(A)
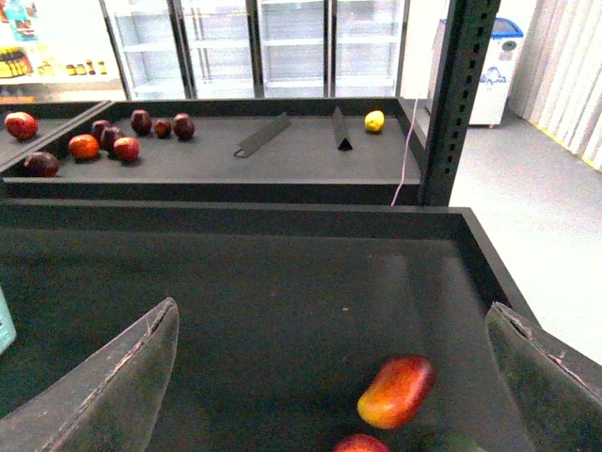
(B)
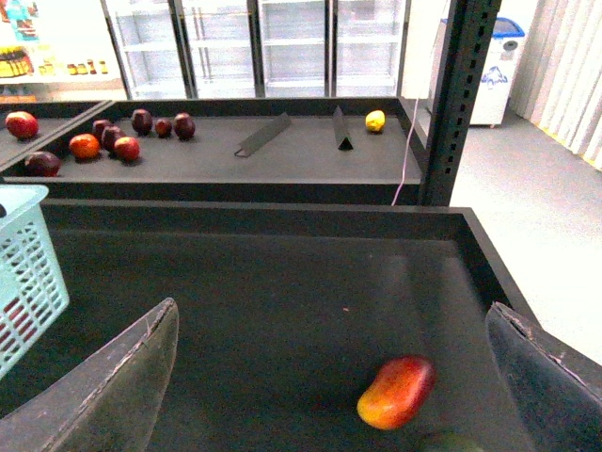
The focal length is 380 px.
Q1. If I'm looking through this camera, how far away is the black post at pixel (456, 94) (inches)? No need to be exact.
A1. 26 inches.

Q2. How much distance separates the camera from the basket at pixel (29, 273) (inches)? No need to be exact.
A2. Estimated at 21 inches.

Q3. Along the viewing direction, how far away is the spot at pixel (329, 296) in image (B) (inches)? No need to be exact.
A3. It's about 26 inches away.

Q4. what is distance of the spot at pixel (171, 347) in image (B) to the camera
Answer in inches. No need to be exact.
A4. 4 inches from the camera.

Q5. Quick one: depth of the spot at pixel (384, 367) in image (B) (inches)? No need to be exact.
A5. The spot at pixel (384, 367) in image (B) sits about 20 inches away.

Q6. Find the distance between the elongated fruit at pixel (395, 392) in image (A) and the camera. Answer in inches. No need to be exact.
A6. Close to 18 inches.

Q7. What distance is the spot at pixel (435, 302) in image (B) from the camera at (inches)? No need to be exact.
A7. Roughly 26 inches from the viewpoint.

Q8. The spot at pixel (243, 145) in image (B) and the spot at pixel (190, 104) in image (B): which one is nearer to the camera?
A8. It's the spot at pixel (243, 145) in image (B).

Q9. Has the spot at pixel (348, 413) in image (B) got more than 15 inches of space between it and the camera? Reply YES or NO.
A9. YES

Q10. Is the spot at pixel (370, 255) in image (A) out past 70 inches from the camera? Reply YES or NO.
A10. NO

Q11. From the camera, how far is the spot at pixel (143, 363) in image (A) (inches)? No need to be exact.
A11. Approximately 3 inches.

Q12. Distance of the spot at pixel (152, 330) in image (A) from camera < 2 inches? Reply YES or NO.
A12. NO

